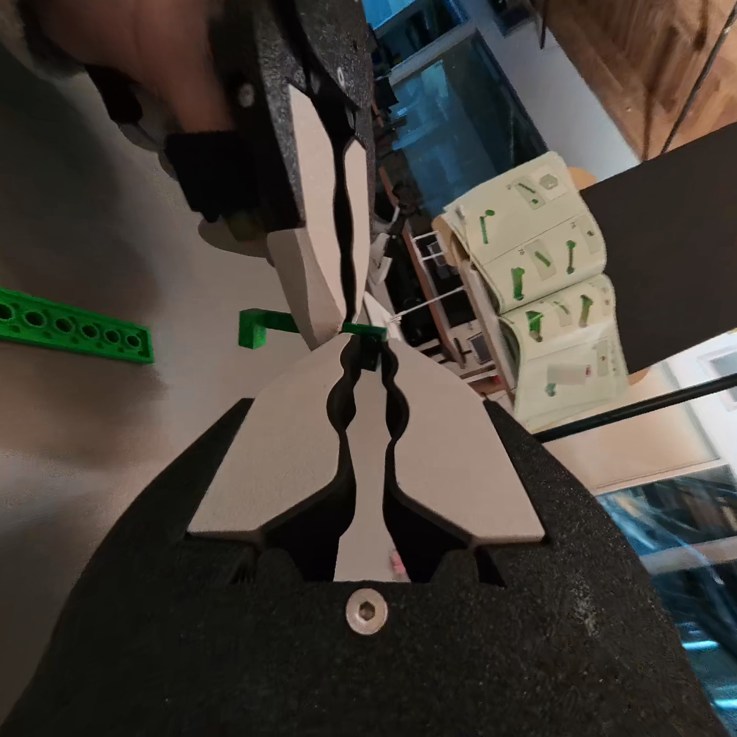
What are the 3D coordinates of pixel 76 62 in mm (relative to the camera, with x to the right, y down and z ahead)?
(-108, -113, 130)

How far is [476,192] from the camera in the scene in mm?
514

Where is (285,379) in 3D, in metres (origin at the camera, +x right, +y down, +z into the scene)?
(-0.024, 0.003, 0.102)

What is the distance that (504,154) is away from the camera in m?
4.451

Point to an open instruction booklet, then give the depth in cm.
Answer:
[542,292], 49.9 cm

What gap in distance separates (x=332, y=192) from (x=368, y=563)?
0.248 metres

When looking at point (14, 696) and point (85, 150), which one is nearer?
point (14, 696)

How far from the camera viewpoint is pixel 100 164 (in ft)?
0.550

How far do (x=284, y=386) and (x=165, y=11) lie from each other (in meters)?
0.115

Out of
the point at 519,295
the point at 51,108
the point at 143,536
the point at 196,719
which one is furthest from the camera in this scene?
the point at 519,295

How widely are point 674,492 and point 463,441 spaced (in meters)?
4.454

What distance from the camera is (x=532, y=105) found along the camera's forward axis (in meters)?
4.266

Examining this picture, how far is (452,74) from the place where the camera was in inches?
193.82

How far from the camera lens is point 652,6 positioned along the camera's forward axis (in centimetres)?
325.3

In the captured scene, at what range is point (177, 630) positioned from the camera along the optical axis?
0.047 meters

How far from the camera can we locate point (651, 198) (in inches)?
20.11

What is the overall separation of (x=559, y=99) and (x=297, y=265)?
555.4 centimetres

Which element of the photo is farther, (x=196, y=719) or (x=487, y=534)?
(x=487, y=534)
